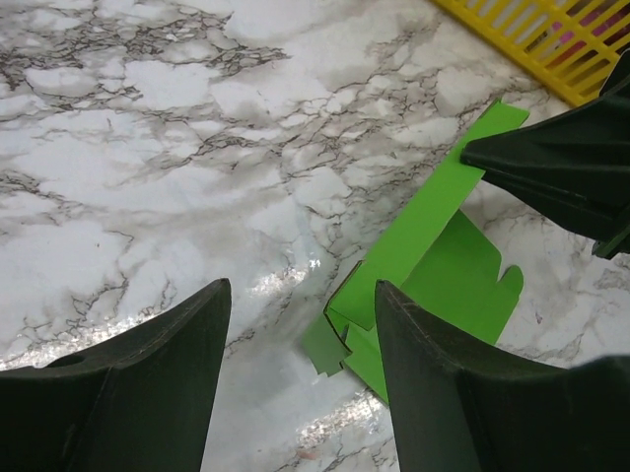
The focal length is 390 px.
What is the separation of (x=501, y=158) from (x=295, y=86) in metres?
0.180

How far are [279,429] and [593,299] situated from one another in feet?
0.992

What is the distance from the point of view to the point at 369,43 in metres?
0.352

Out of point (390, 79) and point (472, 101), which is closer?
point (390, 79)

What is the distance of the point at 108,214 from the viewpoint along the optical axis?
0.240 metres

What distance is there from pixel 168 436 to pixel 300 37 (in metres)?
0.324

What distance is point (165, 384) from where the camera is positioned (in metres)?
0.086

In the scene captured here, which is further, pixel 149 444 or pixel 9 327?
pixel 9 327

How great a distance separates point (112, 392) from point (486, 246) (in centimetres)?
31.0

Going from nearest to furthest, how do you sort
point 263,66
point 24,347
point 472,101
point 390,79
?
point 24,347
point 263,66
point 390,79
point 472,101

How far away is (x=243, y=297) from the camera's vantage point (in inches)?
9.84

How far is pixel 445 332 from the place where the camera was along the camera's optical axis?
9.2 centimetres

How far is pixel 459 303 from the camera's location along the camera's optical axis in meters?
0.294

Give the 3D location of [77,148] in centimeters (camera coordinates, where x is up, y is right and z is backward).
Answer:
(5.6, -15.2, -24.6)

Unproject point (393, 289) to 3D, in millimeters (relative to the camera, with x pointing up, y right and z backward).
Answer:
(-18, 27, -131)

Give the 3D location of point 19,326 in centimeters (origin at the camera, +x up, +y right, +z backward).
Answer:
(-4.9, -16.1, -20.8)

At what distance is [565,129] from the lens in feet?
0.666

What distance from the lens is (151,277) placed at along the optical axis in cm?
23.7

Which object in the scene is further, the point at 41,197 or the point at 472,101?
the point at 472,101

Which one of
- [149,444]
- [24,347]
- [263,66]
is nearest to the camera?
[149,444]

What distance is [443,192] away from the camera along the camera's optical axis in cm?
19.8

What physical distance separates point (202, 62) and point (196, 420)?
0.871ft

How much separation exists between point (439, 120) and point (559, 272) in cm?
17.4
